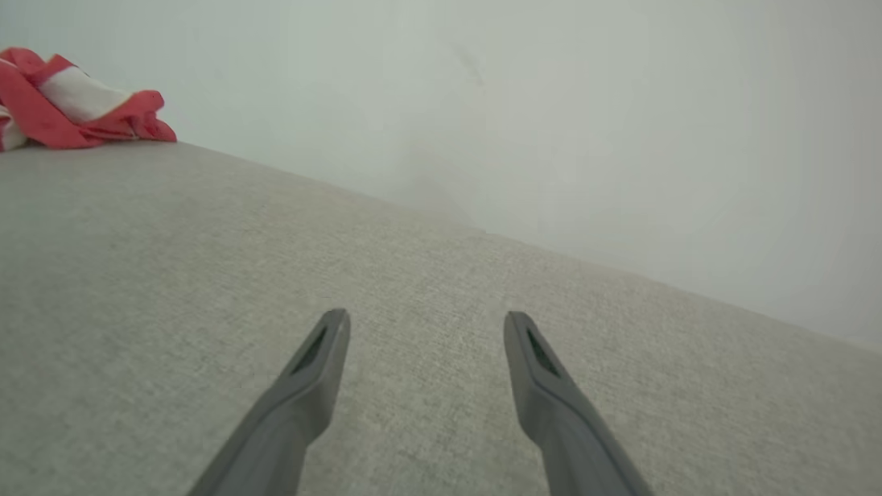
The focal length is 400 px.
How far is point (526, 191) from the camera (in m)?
0.485
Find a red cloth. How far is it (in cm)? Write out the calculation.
Pixel: (3, 99)
Edges: (45, 62), (47, 146)
Size in pixels = √((47 - 45)² + (146 - 62)²) = 84 px
Real size ≈ 5.9 cm
Distance from the camera = focal length × real size / size in pixels = 400 × 5.9 / 84 = 28.1 cm
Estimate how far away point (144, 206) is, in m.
0.228
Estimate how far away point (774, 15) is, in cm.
31.0
